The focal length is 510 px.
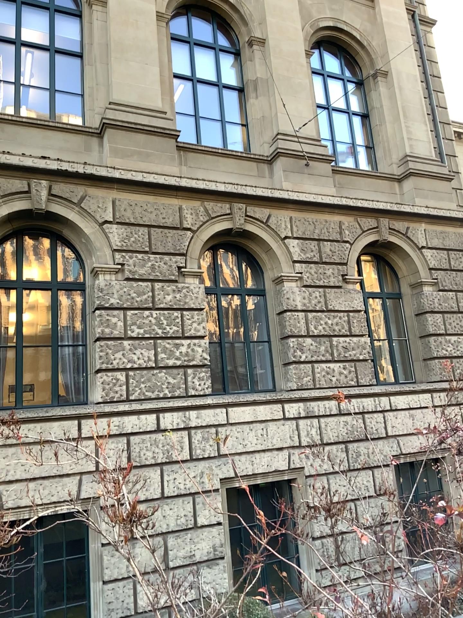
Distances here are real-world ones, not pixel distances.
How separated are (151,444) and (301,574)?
735 mm

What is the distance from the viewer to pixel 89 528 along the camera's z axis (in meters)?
1.90

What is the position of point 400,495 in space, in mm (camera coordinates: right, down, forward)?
(866, 980, 2605)

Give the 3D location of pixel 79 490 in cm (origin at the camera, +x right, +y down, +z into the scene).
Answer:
(-57, 71, 193)

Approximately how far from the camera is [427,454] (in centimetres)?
287

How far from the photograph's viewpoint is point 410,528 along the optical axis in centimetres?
240

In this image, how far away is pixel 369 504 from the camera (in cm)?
255

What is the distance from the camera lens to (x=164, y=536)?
78.0 inches

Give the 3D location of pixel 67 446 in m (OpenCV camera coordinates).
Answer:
(-0.62, 0.55, 1.94)

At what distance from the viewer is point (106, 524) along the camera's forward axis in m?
1.65

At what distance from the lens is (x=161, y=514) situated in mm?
1992

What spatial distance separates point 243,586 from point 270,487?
3.32ft

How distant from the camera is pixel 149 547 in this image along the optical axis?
1944mm

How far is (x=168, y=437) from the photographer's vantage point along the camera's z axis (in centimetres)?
208
